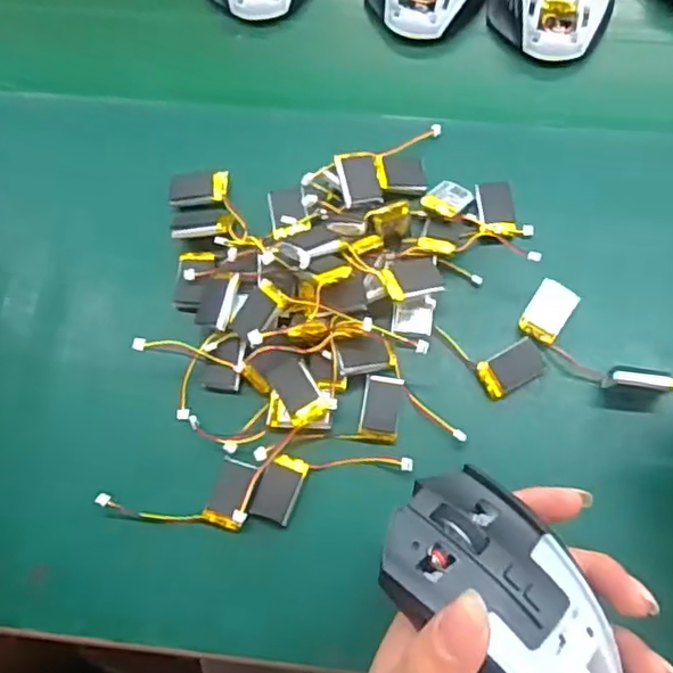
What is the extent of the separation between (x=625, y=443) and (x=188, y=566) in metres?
0.226

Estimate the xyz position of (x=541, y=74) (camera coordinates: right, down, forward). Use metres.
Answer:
(0.128, -0.163, 0.426)

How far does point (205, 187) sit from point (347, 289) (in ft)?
0.370

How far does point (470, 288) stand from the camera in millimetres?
376

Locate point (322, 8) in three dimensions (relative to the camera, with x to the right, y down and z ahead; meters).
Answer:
(-0.008, -0.212, 0.452)

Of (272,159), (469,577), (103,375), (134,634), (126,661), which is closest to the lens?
(469,577)

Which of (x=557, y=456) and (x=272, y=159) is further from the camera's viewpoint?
(x=272, y=159)

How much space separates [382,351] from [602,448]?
123 millimetres

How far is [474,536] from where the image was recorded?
0.249 meters

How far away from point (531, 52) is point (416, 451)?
254 mm

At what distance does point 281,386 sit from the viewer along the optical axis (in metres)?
0.355

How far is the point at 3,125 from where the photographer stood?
1.461ft

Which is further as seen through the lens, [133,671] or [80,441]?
[133,671]

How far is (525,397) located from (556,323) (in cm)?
4.2

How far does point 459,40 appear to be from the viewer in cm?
43.7

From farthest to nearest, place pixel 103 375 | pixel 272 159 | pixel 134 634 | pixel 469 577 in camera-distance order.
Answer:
pixel 272 159
pixel 103 375
pixel 134 634
pixel 469 577

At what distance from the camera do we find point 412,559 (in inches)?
9.85

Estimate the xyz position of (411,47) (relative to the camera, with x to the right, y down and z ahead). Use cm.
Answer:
(4.9, -18.3, 43.9)

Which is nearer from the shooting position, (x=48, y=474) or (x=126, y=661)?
(x=48, y=474)

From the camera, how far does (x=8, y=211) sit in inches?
16.80

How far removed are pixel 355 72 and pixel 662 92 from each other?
189 millimetres

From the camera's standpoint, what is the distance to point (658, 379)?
0.326m

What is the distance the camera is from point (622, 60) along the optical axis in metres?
0.423
